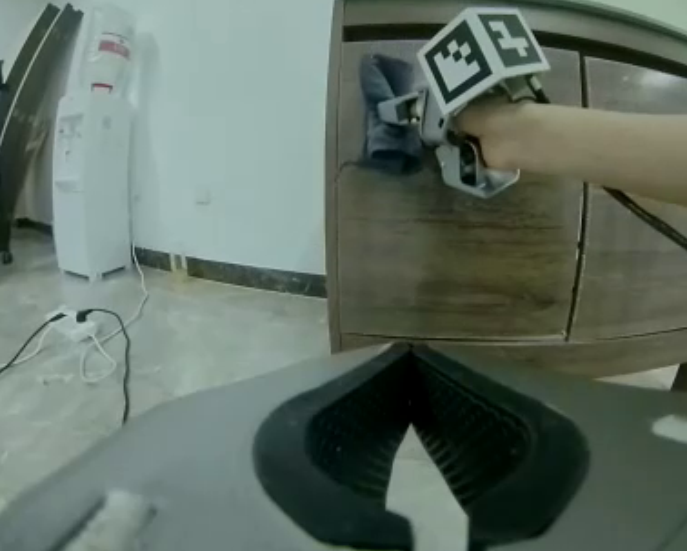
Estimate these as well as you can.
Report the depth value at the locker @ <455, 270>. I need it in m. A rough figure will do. The camera is 0.36 m from the locker @ <455, 270>.
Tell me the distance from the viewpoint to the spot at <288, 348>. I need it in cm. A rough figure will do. Its depth is about 75 cm.
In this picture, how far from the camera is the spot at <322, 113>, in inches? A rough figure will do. The camera is 33 in from the spot at <322, 113>.
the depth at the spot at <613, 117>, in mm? Depth: 125 mm.
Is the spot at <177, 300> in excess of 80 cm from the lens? yes
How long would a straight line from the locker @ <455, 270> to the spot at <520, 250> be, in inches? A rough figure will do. Roughly 4 in.
